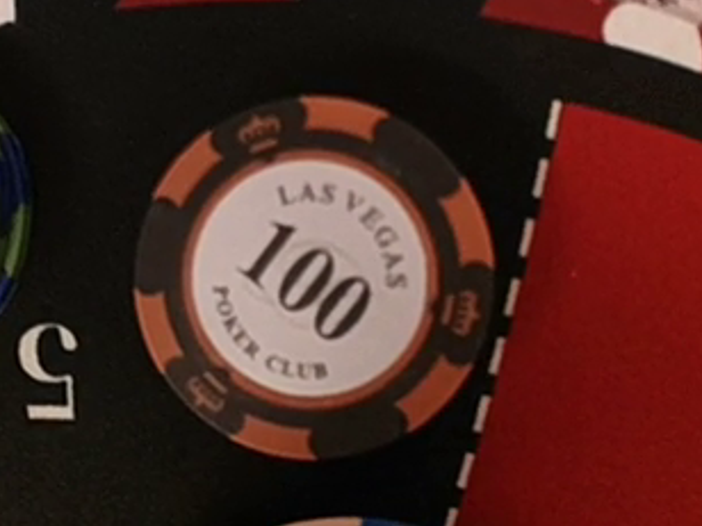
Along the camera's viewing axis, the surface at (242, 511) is 10.0 cm out.
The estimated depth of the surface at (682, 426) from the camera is 9.5 cm.
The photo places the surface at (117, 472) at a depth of 10.1 cm.
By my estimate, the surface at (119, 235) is 10.1 cm from the camera.
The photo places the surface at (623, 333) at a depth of 9.5 cm.
